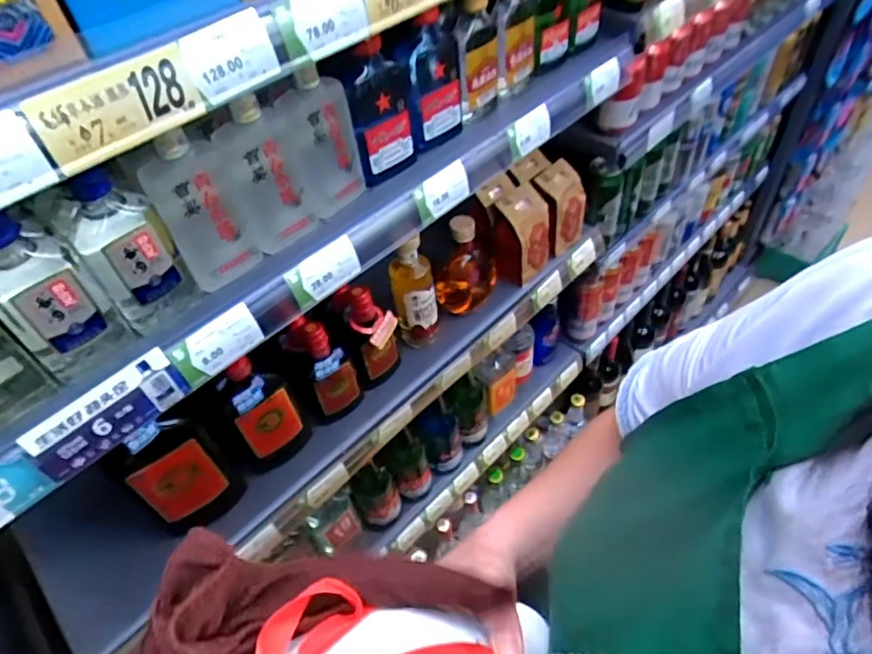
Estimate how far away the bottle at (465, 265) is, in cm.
81.2
